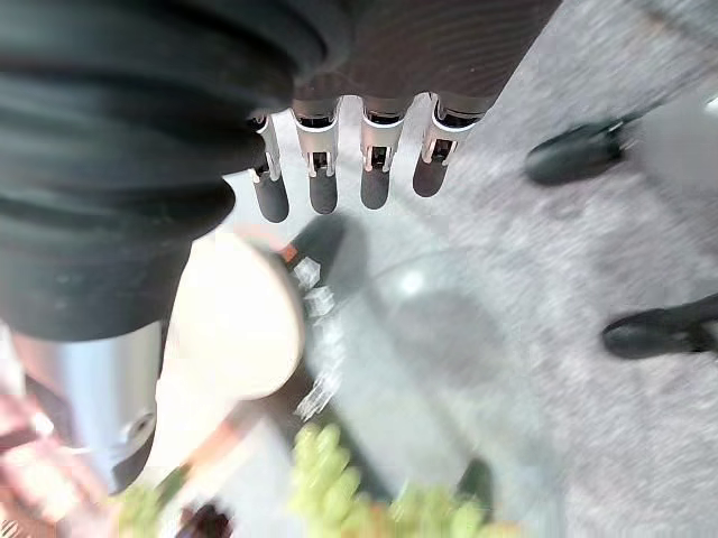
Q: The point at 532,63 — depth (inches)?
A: 19.8in
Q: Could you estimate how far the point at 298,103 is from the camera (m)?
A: 0.108m
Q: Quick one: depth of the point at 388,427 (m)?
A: 0.843m
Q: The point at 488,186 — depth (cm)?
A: 58.0cm
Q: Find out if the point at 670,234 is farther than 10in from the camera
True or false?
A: true
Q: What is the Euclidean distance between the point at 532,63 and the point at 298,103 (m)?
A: 0.553m
